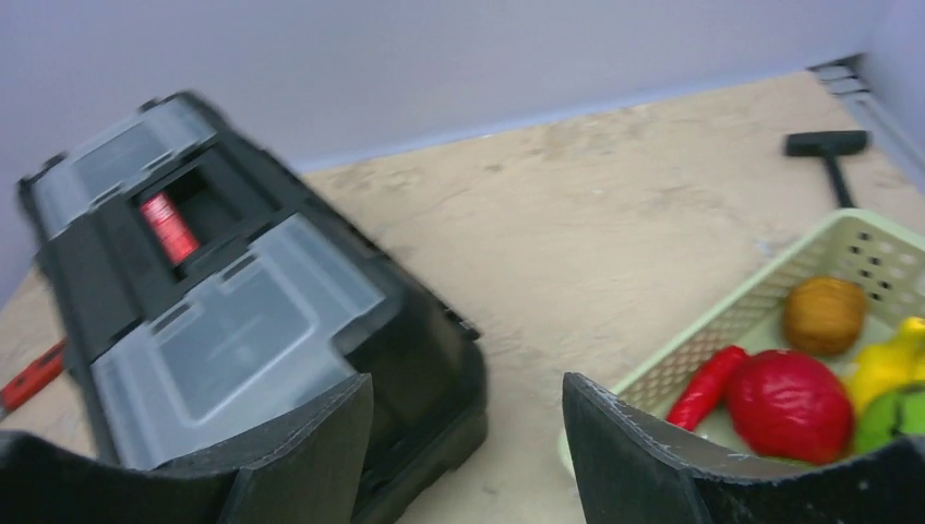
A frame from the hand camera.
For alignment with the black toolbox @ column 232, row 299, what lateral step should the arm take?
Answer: Left: 13.3 centimeters.
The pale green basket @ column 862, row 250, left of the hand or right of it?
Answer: Right.
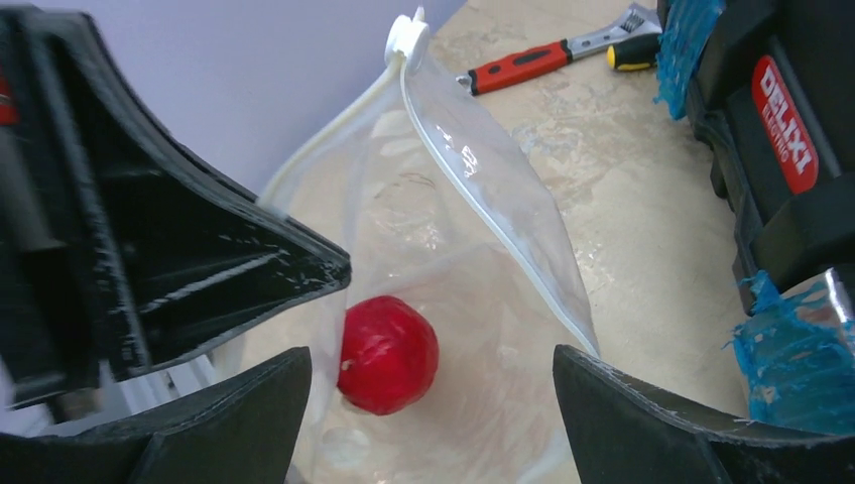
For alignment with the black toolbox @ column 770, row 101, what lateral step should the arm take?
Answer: Right: 17.0 centimeters.
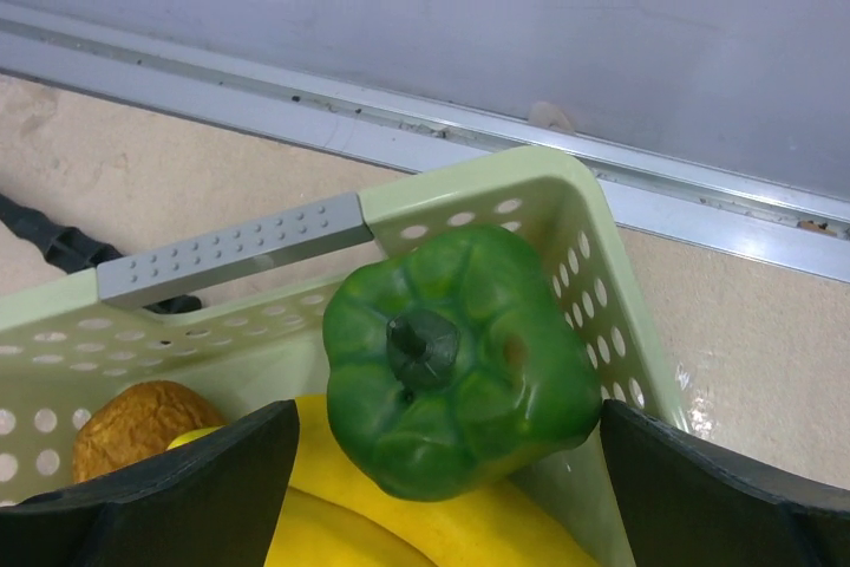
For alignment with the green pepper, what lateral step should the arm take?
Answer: Right: 0.5 centimeters.
